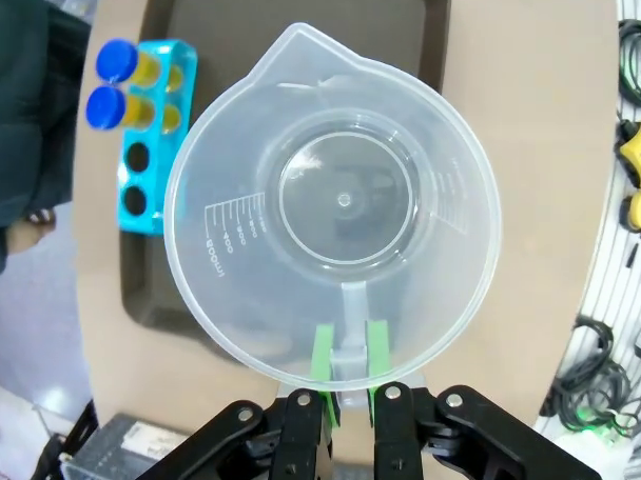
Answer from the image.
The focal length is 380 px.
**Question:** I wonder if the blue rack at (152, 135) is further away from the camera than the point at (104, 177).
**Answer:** No

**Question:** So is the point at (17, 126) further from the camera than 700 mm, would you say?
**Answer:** No

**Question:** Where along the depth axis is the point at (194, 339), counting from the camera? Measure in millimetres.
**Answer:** 377 mm

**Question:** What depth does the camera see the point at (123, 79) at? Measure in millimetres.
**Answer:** 240 mm

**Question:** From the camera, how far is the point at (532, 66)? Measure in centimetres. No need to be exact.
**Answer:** 32 cm

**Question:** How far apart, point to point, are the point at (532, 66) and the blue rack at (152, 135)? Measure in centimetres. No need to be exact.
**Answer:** 37 cm

